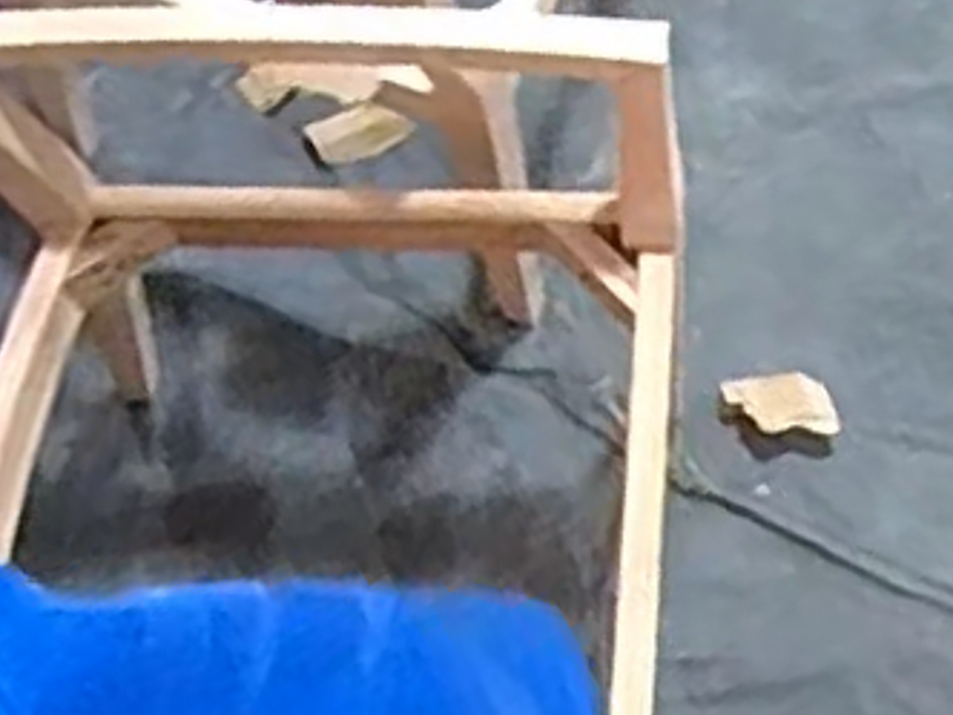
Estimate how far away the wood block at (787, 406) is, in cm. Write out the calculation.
Edge pixels: (721, 403), (836, 408)
Actual span ≈ 10.9 cm
Span in pixels = √((836 − 721)² + (408 − 403)²) = 115 px
Focal length ≈ 1620 px
Depth = focal length × actual span / span in pixels = 1620 × 10.9 / 115 = 153.5 cm
